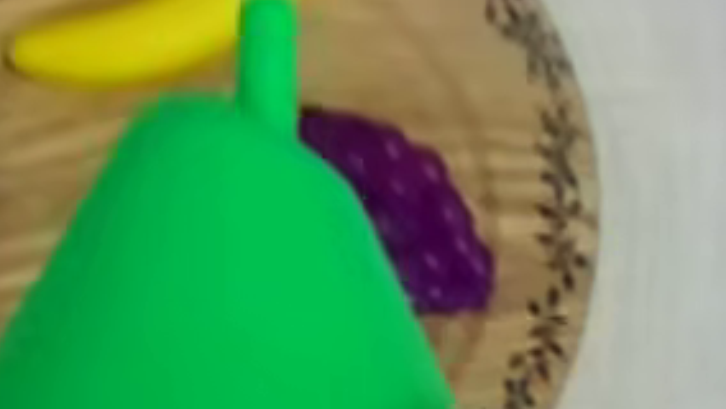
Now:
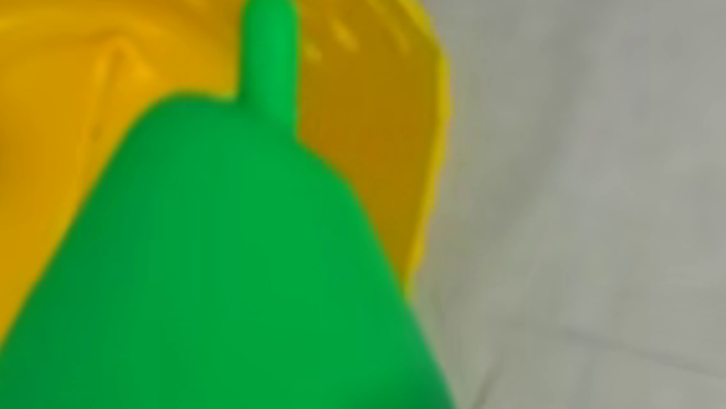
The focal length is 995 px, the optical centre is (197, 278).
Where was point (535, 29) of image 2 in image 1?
out of view
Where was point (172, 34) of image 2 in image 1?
out of view
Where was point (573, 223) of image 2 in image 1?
out of view
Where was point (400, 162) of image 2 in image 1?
out of view
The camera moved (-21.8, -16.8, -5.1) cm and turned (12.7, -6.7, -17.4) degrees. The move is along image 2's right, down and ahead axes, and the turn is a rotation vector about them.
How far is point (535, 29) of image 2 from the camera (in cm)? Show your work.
In image 1: out of view, so can't triangulate
Depth by eye: about 40.6 cm
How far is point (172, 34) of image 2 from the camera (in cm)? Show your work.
In image 1: out of view, so can't triangulate
Depth by eye: about 36.9 cm
